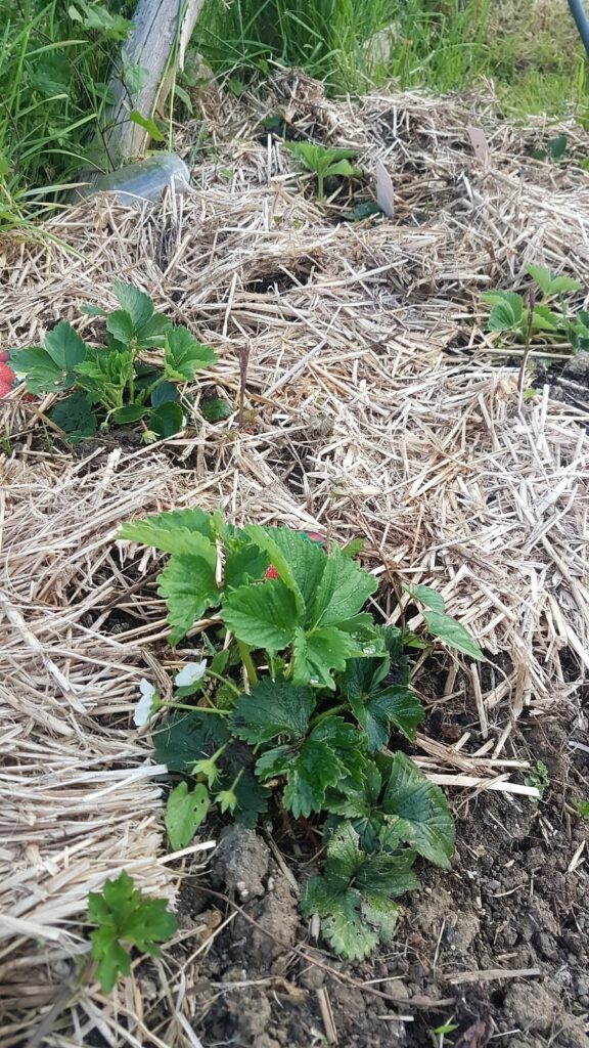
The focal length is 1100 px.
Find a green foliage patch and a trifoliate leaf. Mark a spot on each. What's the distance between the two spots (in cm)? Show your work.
Green foliage patch: pixel (299, 709), depth ≈ 81.8 cm
Trifoliate leaf: pixel (354, 897), depth ≈ 78.6 cm
Gap across the image ≈ 13.3 cm
Depth gap = 81.8 - 78.6 = 3.2 cm
Straight-line distance = sqrt(gap across the image^2 + depth gap^2) = sqrt(13.3^2 + 3.2^2) = 13.7 cm
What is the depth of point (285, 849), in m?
0.823
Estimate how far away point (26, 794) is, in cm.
78.3
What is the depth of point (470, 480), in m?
1.095
